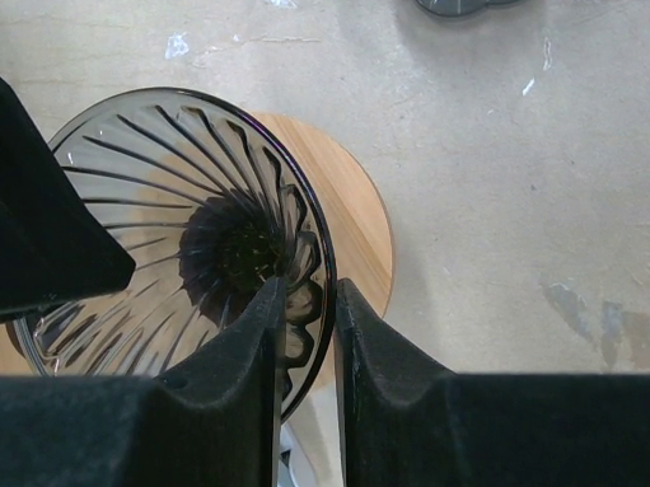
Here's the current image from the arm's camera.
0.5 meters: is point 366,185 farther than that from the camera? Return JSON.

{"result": false}

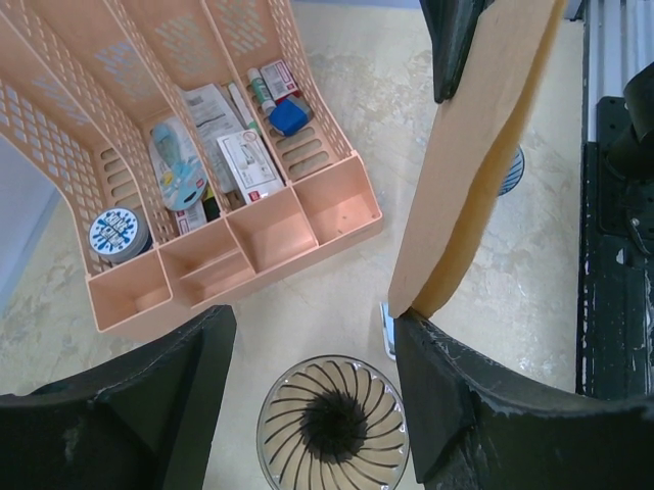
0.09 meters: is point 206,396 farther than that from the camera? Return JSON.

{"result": true}

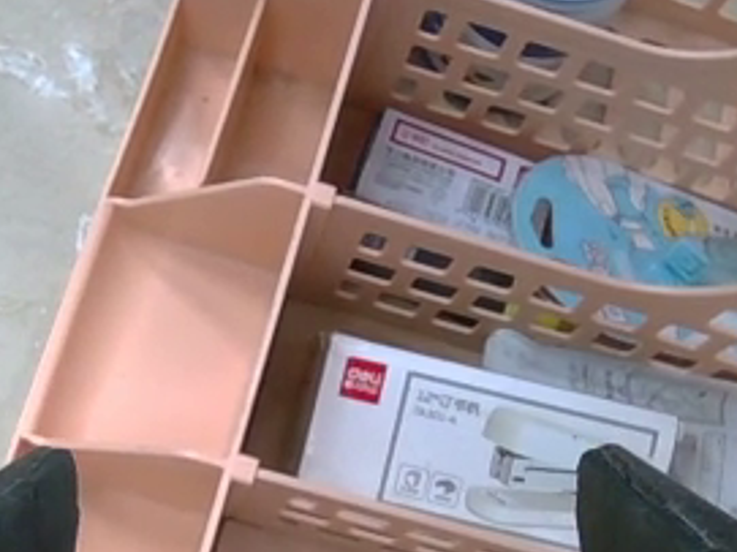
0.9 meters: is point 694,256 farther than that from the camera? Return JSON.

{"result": false}

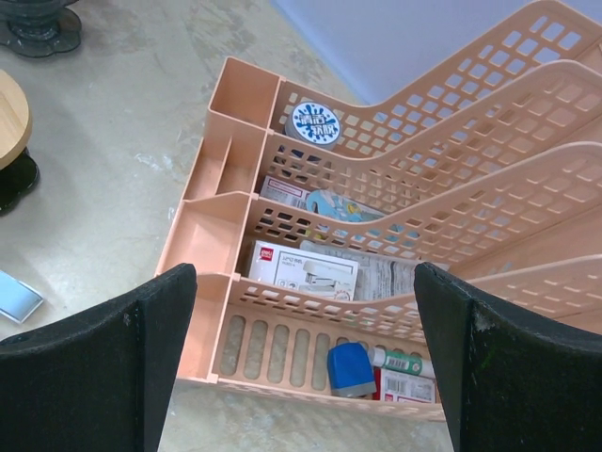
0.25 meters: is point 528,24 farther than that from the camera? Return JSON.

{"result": true}

